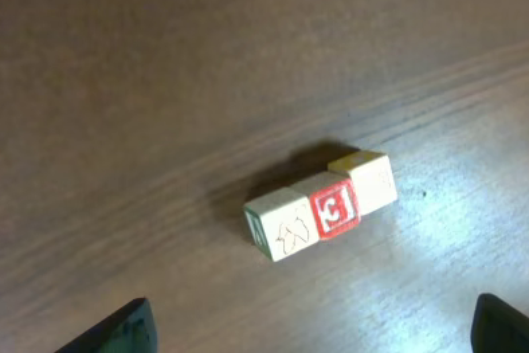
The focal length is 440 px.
If the jaws kept going straight ahead, would they pass within 2 centimeters of the red-faced block at column 329, row 189? (Y/N) N
how far do I still have to push forward to be even with the red-faced block at column 329, row 189
Reply in plain English. Moving straight along its axis, the tool tip reaches the level of the red-faced block at column 329, row 189 after 15 centimeters.
